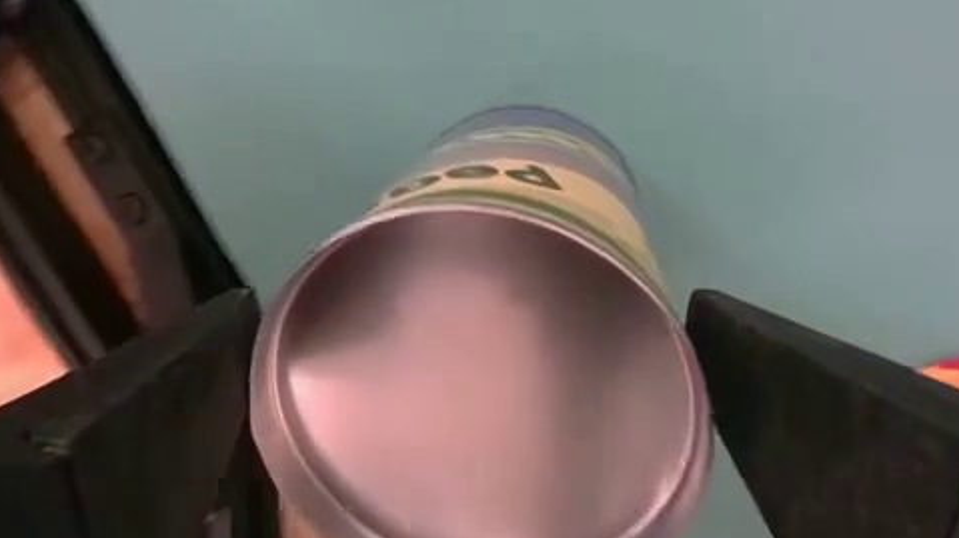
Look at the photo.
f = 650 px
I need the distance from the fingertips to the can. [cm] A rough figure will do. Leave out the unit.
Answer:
2
